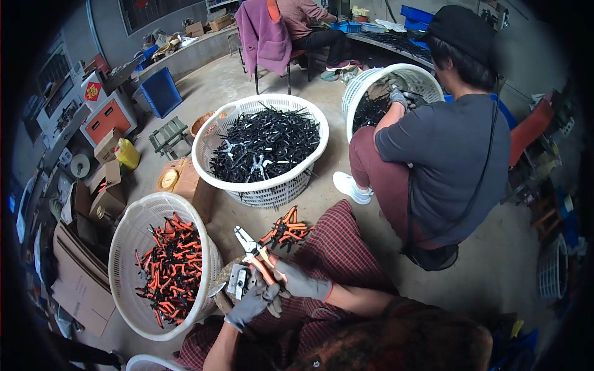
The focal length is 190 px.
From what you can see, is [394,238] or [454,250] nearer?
[454,250]

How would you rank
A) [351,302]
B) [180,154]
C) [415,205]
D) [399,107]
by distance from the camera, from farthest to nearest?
[180,154] > [399,107] > [415,205] > [351,302]

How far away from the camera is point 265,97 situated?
3.381ft

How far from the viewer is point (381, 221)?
0.931 m

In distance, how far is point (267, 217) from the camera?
97.0 cm

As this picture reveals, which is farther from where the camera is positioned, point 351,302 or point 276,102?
point 276,102

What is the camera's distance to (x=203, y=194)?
93.0cm

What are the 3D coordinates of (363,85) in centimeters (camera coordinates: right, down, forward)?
(28.1, -50.0, 75.1)

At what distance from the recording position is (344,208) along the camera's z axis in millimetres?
528

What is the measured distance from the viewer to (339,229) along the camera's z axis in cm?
49.5

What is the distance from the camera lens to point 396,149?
0.441 m

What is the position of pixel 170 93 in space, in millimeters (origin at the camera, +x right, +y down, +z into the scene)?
(-1506, -1142, 1560)

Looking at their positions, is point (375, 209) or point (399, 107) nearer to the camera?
point (399, 107)

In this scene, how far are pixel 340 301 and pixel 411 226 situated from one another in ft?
1.225

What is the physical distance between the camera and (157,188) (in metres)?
0.828

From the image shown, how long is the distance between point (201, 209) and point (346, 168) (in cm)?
81.5

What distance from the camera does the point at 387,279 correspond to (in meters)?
0.462

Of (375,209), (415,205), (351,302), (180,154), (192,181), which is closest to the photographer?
(351,302)

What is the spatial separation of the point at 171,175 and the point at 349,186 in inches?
38.81

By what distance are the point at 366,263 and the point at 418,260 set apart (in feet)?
0.924

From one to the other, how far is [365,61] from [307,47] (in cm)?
128.4

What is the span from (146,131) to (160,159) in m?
0.773

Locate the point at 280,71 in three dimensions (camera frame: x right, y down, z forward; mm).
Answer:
(-182, -967, 1291)
